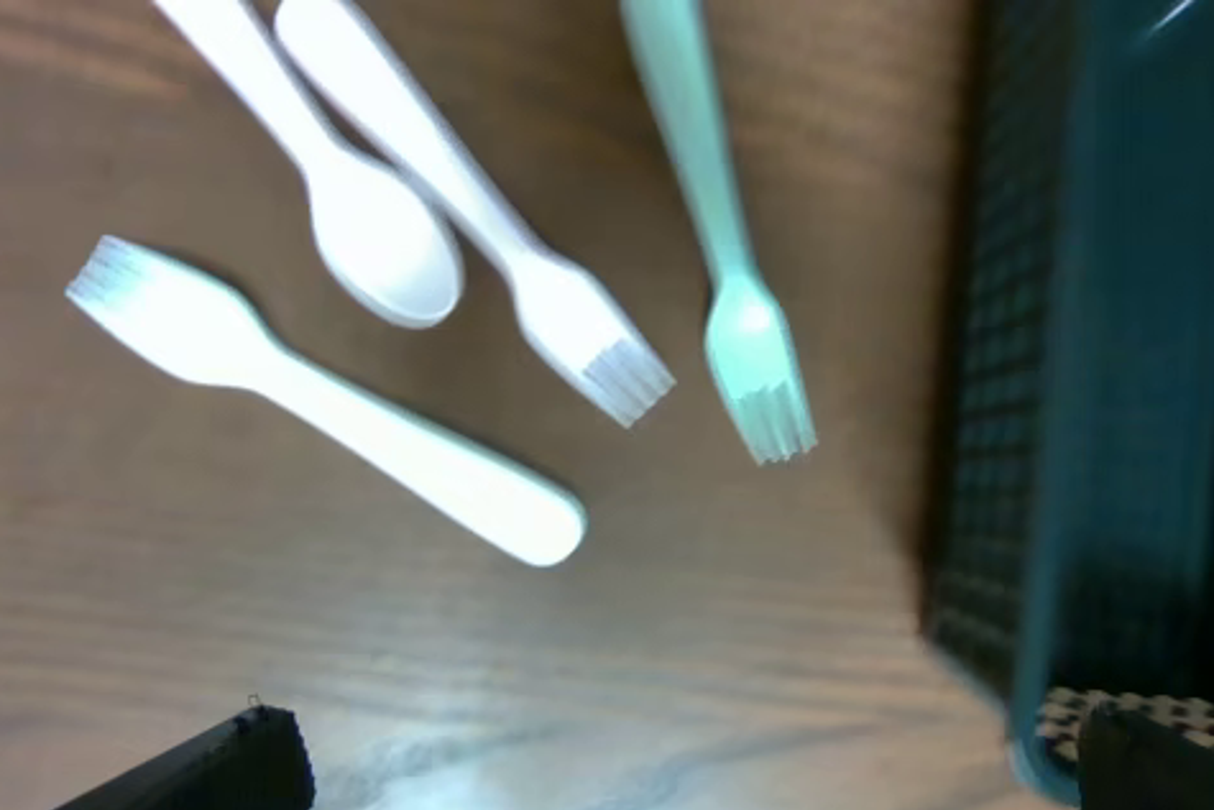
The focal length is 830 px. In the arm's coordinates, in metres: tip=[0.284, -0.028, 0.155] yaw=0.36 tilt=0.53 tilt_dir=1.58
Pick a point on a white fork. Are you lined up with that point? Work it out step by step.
White fork: at (180, 318)
Where the gripper would land: (569, 588)
Error right in the picture: about -0.113 m
Error up in the picture: about 0.078 m
Picture right, in the arm's axes = (cos(yaw), sin(yaw)) = (cos(0.36), sin(0.36)) = (0.936, 0.352)
Picture up, in the arm's axes = (-sin(yaw), cos(yaw)) = (-0.352, 0.936)
Move = error right * picture right + error up * picture up = -0.113 * (0.936, 0.352) + 0.078 * (-0.352, 0.936) = (-0.133, 0.033) m
Target = tip + move = (0.284, -0.028) + (-0.133, 0.033) = (0.151, 0.005) m
Distance to move = sqrt((-0.133)^2 + 0.033^2) = 0.137 m
Lined up (within 0.02 m)? 0.137 >= 0.02, so no
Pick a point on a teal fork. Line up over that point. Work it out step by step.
Teal fork: at (755, 371)
Where the gripper would land: (569, 588)
Error right in the picture: about 0.058 m
Error up in the picture: about 0.069 m
Picture right, in the arm's axes = (cos(yaw), sin(yaw)) = (cos(0.36), sin(0.36)) = (0.936, 0.352)
Picture up, in the arm's axes = (-sin(yaw), cos(yaw)) = (-0.352, 0.936)
Move = error right * picture right + error up * picture up = 0.058 * (0.936, 0.352) + 0.069 * (-0.352, 0.936) = (0.030, 0.085) m
Target = tip + move = (0.284, -0.028) + (0.030, 0.085) = (0.314, 0.057) m
Distance to move = sqrt(0.030^2 + 0.085^2) = 0.090 m
Already lined up (within 0.02 m)? 0.090 >= 0.02, so no
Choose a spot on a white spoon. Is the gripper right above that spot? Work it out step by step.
White spoon: at (389, 256)
Where the gripper would land: (569, 588)
Error right in the picture: about -0.055 m
Error up in the picture: about 0.099 m
Picture right, in the arm's axes = (cos(yaw), sin(yaw)) = (cos(0.36), sin(0.36)) = (0.936, 0.352)
Picture up, in the arm's axes = (-sin(yaw), cos(yaw)) = (-0.352, 0.936)
Move = error right * picture right + error up * picture up = -0.055 * (0.936, 0.352) + 0.099 * (-0.352, 0.936) = (-0.086, 0.073) m
Target = tip + move = (0.284, -0.028) + (-0.086, 0.073) = (0.198, 0.045) m
Distance to move = sqrt((-0.086)^2 + 0.073^2) = 0.113 m
Lined up (within 0.02 m)? 0.113 >= 0.02, so no
